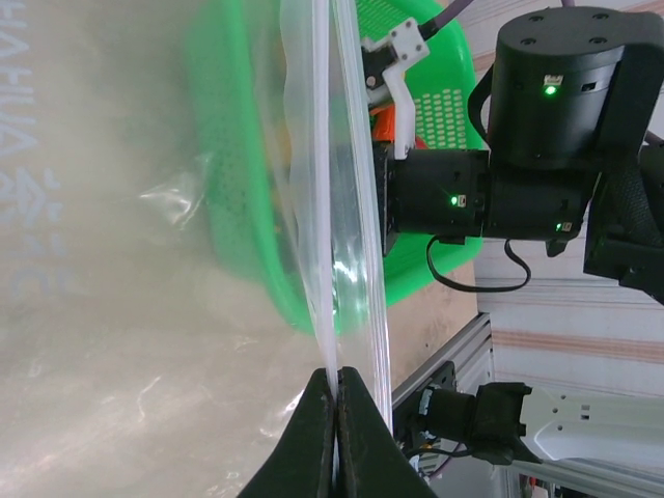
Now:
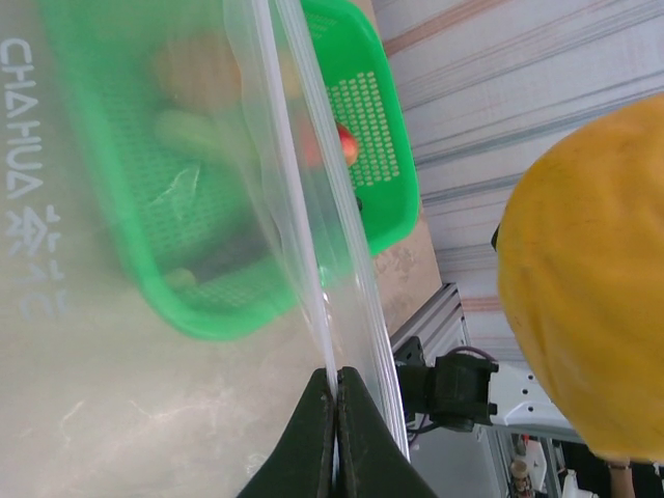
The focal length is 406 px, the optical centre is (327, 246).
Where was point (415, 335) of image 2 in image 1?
[450, 360]
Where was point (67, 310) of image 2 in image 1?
[159, 281]
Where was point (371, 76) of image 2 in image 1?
[458, 93]
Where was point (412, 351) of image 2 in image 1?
[447, 375]
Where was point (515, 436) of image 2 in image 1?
[523, 478]
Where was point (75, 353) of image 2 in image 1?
[159, 326]
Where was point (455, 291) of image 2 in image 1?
[488, 321]
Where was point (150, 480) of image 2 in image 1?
[207, 471]
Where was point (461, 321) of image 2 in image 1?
[489, 352]
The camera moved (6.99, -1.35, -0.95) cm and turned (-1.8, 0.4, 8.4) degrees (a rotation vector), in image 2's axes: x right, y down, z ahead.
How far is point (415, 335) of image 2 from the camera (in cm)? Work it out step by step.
In image 1: (450, 360)
Lens distortion: small
With the camera's turn undone = (450, 360) rotated by (1.8, -0.4, -8.4) degrees = (460, 327)
Shift in x = 460 - 415 = 45 px
Pixels from centre = 460 - 327 = 133 px
Depth = (focal length * move right - pixels from centre * move ahead) / shift = (406 * 6.99 - 133 * (-0.95)) / 45 = (2837.94 - (-126.35)) / 45 = 2964.29 / 45 = 65.9 cm
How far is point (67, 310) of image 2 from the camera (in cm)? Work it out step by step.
In image 1: (159, 281)
Lens distortion: small
With the camera's turn undone = (159, 281) rotated by (1.8, -0.4, -8.4) degrees = (162, 293)
Shift in x = 162 - 67 = 95 px
Pixels from centre = 162 - 327 = -165 px
Depth = (focal length * move right - pixels from centre * move ahead) / shift = (406 * 6.99 - (-165) * (-0.95)) / 95 = (2837.94 - 156.75) / 95 = 2681.19 / 95 = 28.2 cm
